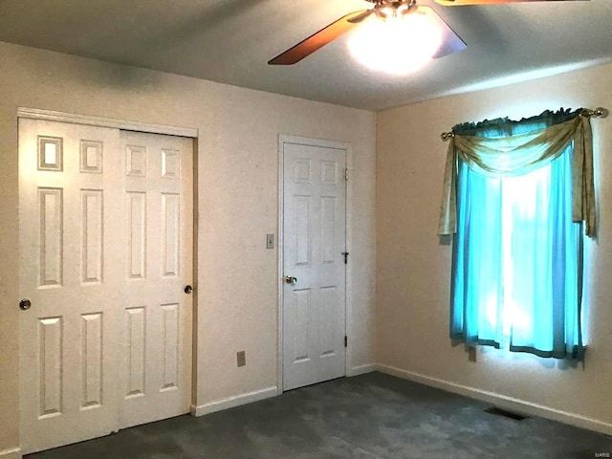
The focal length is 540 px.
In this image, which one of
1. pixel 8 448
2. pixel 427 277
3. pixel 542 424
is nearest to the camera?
pixel 8 448

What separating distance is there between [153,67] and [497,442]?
10.6 ft

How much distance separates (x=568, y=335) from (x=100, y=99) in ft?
11.0

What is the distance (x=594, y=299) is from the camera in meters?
3.45

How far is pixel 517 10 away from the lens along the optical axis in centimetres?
253

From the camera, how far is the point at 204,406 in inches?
149

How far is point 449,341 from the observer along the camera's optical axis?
430 cm

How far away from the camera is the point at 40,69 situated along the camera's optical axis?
10.3 feet

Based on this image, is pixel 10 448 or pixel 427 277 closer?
pixel 10 448

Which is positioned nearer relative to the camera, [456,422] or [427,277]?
[456,422]

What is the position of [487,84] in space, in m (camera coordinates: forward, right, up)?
(3.93, 1.33, 1.06)

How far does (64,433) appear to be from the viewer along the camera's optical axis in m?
3.25

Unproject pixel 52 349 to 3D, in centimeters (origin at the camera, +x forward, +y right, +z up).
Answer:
(321, -152, -72)

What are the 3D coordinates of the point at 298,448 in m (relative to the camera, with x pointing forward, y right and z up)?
(3.21, -0.04, -1.31)

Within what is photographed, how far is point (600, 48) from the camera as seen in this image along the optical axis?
3.08 meters

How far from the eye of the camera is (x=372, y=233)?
489 cm

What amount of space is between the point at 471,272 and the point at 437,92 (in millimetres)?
1409

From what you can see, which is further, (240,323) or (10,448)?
(240,323)

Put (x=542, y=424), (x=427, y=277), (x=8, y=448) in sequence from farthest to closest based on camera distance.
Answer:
(x=427, y=277)
(x=542, y=424)
(x=8, y=448)

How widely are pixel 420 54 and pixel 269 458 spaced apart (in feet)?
7.57

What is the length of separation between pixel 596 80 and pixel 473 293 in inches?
65.0

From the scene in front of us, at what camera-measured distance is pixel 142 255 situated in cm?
359

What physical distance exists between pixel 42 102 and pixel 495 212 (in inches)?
121
